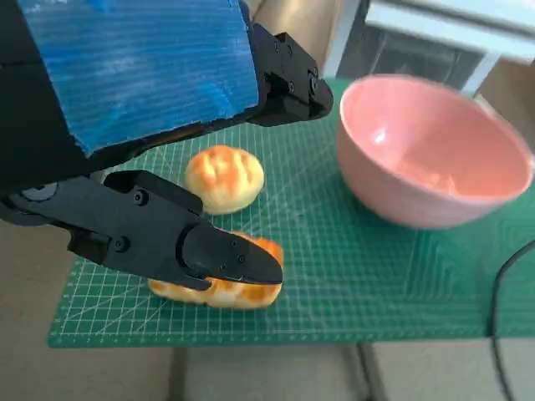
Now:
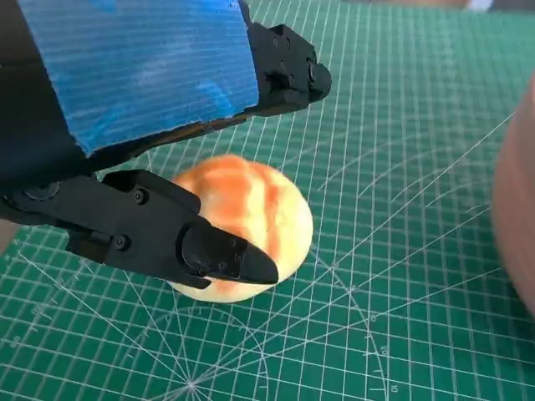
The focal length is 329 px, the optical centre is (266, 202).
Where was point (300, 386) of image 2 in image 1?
hidden
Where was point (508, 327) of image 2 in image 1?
[352, 212]
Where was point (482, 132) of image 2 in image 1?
[334, 136]
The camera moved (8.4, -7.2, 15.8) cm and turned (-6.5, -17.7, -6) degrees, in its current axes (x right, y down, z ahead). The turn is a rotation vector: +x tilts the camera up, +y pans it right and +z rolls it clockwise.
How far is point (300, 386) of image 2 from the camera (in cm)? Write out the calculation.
Match in image 1: hidden, so can't triangulate
Estimated depth ≈ 14.4 cm
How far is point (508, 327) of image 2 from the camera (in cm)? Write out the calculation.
Match in image 1: (352, 212)
Lens distortion: small
Corrected for the turn = (352, 212) rotated by (6.5, 17.7, 6) degrees = (475, 189)
Shift in y = 189 - 327 = -138 px
Pixels from centre = 189 - 202 = -13 px
Depth = (focal length * move down - pixels from centre * move ahead) / shift = (329 * (-7.2) - (-13) * 15.8) / (-138) = (-2368.8 - (-205.4)) / (-138) = -2163.4 / (-138) = 15.7 cm
